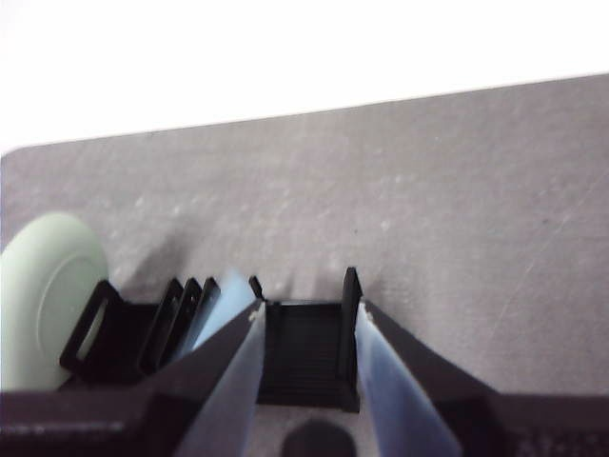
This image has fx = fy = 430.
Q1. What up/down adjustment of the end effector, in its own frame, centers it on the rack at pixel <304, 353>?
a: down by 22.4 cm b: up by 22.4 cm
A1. a: down by 22.4 cm

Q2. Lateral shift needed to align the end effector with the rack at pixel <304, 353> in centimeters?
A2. Left by 0.7 cm.

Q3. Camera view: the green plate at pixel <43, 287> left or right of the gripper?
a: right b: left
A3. b: left

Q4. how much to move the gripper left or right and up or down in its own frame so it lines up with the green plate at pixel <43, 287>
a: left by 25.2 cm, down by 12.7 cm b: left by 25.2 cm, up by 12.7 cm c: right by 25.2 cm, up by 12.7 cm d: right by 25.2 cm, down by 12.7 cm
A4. a: left by 25.2 cm, down by 12.7 cm

